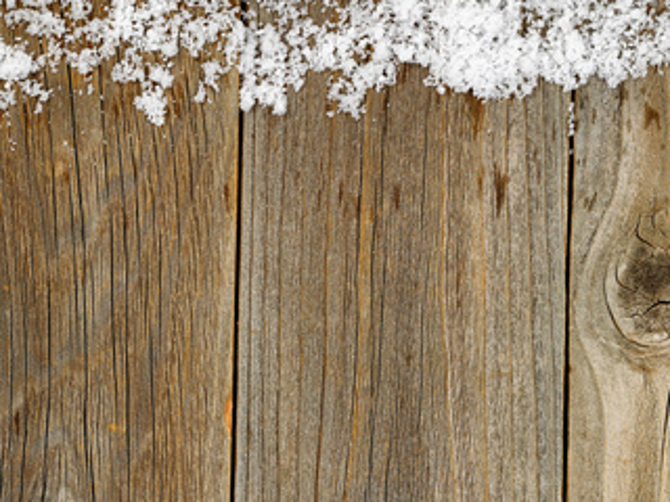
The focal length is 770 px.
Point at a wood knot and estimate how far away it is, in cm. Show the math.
Position in the image: (658, 283)
Edges: (650, 346), (666, 218)
Span in pixels = √((666 − 650)² + (346 − 218)²) = 129 px
True span ≈ 5.4 cm
Depth = focal length × true span ÷ span in pixels = 770 × 5.4 ÷ 129 = 32.2 cm
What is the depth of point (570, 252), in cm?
32.6
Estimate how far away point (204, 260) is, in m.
0.326
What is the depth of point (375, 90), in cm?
32.5
